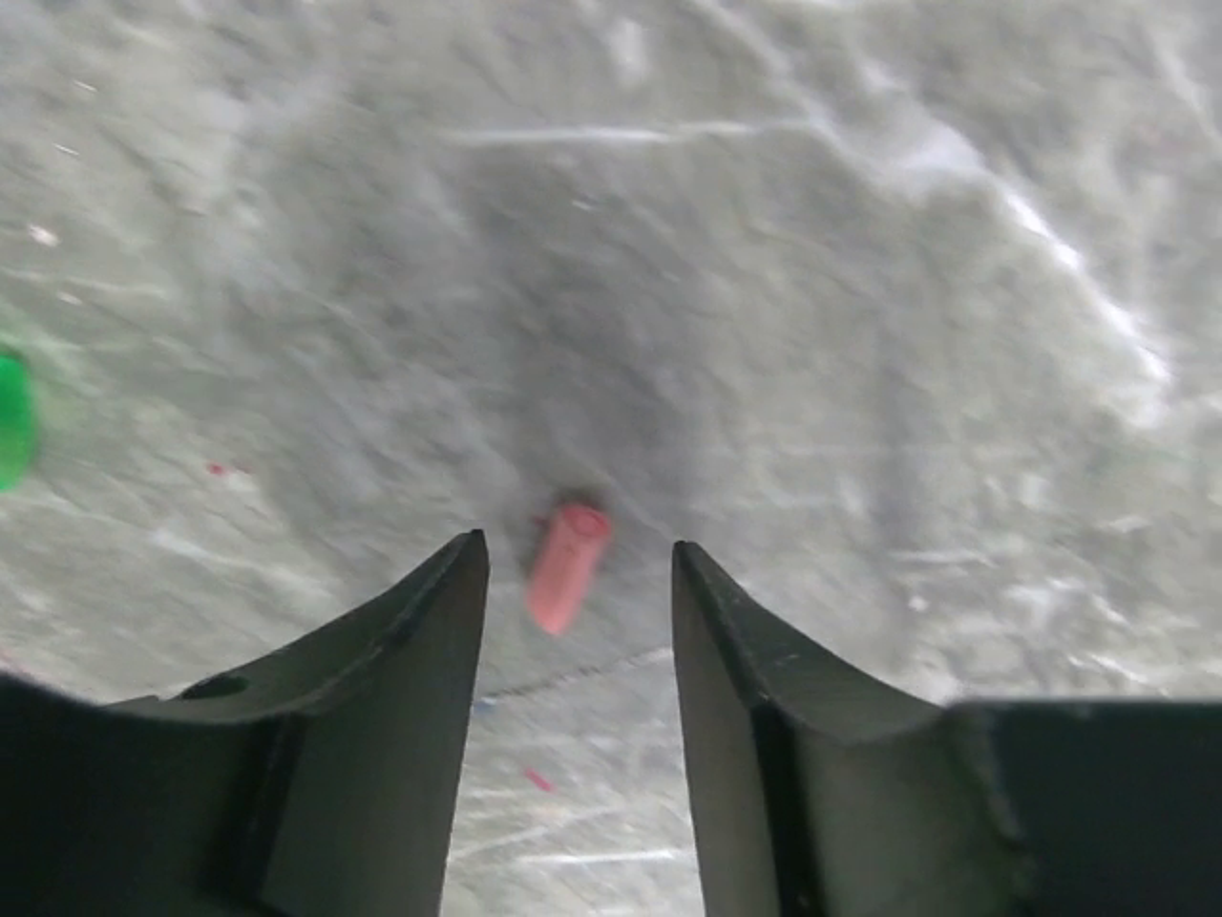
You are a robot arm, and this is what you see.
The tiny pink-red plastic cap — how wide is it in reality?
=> Approx. 1.4 cm.
